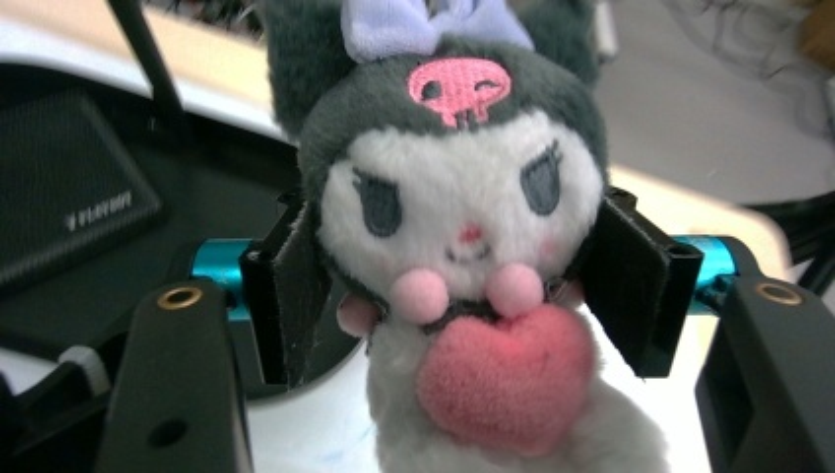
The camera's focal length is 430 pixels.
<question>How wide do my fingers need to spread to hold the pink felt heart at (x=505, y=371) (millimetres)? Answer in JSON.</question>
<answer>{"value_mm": 29}</answer>
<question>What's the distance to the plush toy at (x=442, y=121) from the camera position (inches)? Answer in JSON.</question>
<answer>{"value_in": 3.3}</answer>
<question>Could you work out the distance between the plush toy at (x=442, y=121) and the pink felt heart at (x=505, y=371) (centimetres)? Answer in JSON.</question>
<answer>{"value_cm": 4.8}</answer>
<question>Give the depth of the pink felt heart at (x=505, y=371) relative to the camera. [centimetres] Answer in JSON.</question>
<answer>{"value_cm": 7.3}</answer>
